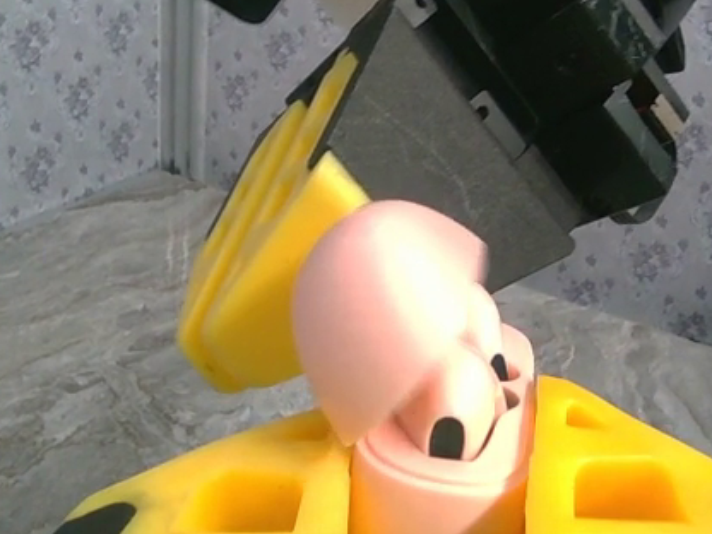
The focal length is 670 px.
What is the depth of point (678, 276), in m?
0.714
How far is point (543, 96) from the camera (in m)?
0.134
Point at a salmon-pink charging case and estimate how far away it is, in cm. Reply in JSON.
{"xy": [387, 302], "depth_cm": 7.0}
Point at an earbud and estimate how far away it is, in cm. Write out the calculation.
Position in the image: (449, 420)
Opposite edges: (422, 451), (492, 371)
Apparent span = sqrt((492 - 422)^2 + (451 - 371)^2) = 106 px
Real span: about 1.1 cm
Depth = focal length * real span / apparent span = 670 * 1.1 / 106 = 7.0 cm
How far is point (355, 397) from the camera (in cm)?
7.0
